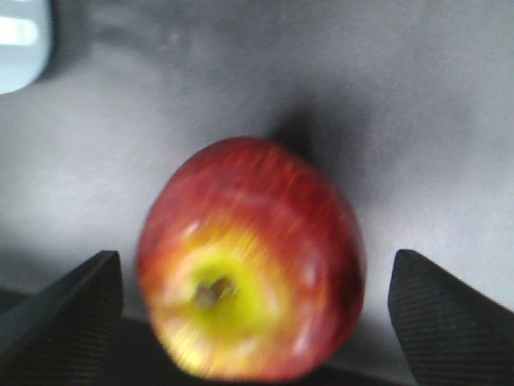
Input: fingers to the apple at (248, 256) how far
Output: 2 centimetres from the fingertips.
